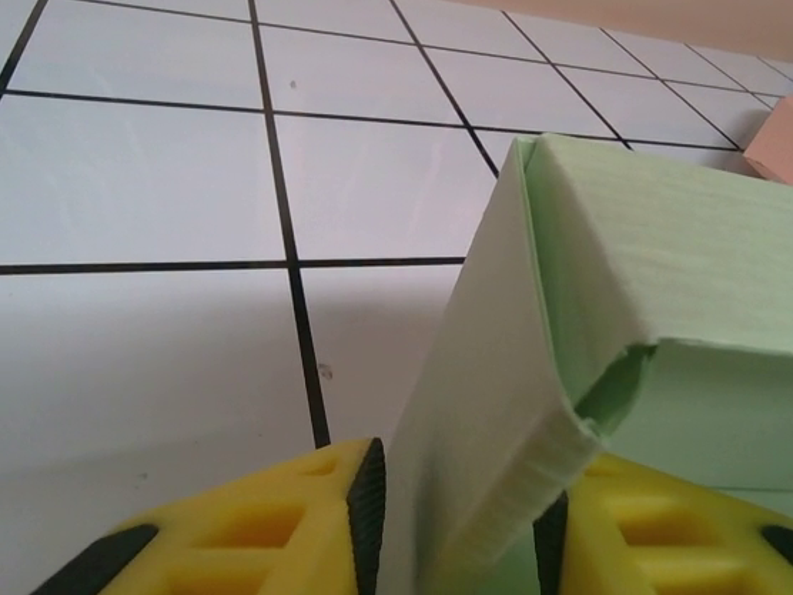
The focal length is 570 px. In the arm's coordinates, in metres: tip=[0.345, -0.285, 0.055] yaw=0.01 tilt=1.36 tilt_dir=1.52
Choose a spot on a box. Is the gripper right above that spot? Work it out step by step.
Box: at (482, 384)
Spot straight below the gripper: (459, 465)
Error right in the picture ≈ -0.002 m
Error up in the picture ≈ 0.002 m
Picture right, in the arm's axes = (cos(yaw), sin(yaw)) = (cos(0.01), sin(0.01)) = (1.000, 0.010)
Picture up, in the arm's axes = (-sin(yaw), cos(yaw)) = (-0.010, 1.000)
Move = error right × picture right + error up × picture up = -0.002 × (1.000, 0.010) + 0.002 × (-0.010, 1.000) = (-0.002, 0.002) m
New position = tip + move = (0.345, -0.285) + (-0.002, 0.002) = (0.343, -0.283) m
Distance to move = √((-0.002)² + 0.002²) = 0.003 m
Lined up (within 0.02 m)? 0.003 < 0.02, so yes
